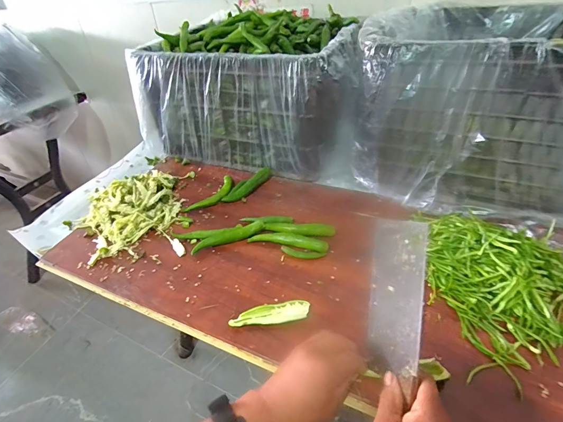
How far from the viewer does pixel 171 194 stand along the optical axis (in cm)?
67.2

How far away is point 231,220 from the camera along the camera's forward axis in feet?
2.034

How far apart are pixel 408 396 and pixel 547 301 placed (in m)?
0.261

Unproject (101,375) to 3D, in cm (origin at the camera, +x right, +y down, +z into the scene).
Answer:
(-67.0, 61.2, 112.2)

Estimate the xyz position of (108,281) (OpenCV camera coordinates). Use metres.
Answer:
(-0.290, 0.118, 0.506)

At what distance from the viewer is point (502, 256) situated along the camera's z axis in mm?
457

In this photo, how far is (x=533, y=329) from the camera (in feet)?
1.372

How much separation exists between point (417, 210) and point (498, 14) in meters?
0.439

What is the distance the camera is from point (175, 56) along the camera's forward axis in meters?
0.621

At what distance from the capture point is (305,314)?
0.447m

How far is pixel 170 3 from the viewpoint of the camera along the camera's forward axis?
0.964m

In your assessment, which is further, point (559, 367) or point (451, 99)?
point (451, 99)

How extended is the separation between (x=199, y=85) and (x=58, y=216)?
1.362ft

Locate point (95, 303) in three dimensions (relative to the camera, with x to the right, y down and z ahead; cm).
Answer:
(-80.0, 39.4, 129.1)

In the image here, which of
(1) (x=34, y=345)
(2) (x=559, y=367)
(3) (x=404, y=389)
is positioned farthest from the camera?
(1) (x=34, y=345)

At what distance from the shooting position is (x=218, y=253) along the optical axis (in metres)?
0.545

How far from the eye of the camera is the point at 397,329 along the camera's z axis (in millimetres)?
354

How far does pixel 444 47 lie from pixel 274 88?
0.899 ft

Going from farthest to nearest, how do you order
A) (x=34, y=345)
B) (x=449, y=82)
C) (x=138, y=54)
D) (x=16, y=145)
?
(x=16, y=145)
(x=34, y=345)
(x=138, y=54)
(x=449, y=82)

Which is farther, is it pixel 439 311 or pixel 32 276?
pixel 32 276

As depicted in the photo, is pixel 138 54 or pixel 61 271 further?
pixel 138 54

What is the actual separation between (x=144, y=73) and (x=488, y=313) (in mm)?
743

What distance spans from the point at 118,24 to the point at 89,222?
103.3cm
